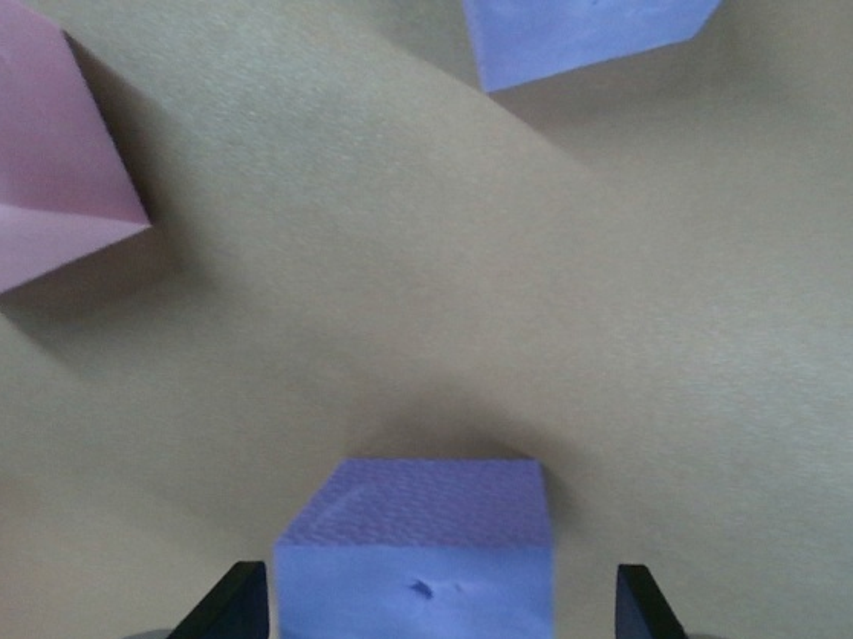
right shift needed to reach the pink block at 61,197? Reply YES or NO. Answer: NO
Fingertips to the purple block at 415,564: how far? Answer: 4.8 cm
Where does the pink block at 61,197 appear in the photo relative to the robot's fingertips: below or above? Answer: above
